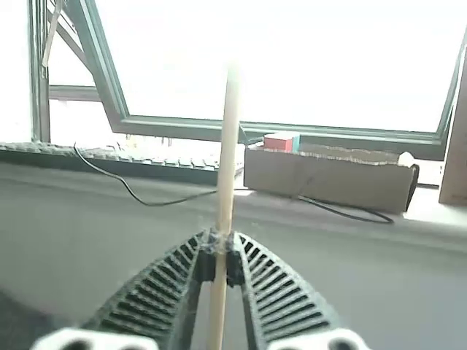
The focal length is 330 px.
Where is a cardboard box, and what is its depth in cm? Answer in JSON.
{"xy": [328, 176], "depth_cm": 35.4}
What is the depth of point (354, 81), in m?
0.675
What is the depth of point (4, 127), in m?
0.645
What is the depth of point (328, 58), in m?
0.668
